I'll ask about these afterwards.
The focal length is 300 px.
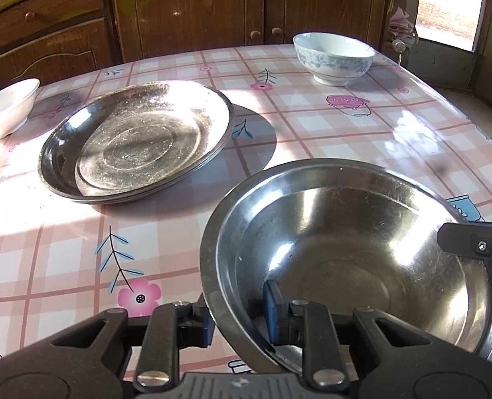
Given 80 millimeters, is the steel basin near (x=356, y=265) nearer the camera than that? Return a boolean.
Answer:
False
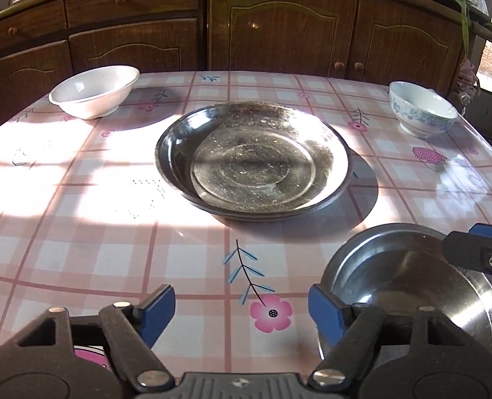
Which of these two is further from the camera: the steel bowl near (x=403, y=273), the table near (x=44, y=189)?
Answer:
table
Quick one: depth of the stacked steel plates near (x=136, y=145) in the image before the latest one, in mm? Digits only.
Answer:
307
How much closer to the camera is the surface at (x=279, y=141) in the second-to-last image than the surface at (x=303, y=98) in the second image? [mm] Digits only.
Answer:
185
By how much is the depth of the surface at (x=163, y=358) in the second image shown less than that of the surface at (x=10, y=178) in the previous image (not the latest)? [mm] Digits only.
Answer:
103
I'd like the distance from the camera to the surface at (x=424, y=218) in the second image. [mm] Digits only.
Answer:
296
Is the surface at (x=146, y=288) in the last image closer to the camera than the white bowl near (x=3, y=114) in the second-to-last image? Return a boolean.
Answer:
True
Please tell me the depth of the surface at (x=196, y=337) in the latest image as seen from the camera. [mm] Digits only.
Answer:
197
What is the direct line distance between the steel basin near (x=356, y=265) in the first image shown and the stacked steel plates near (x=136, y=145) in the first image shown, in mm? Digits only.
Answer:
251
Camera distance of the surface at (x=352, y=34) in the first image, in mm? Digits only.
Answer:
751
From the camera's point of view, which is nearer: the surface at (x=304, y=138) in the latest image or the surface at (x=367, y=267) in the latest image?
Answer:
surface at (x=367, y=267) in the latest image
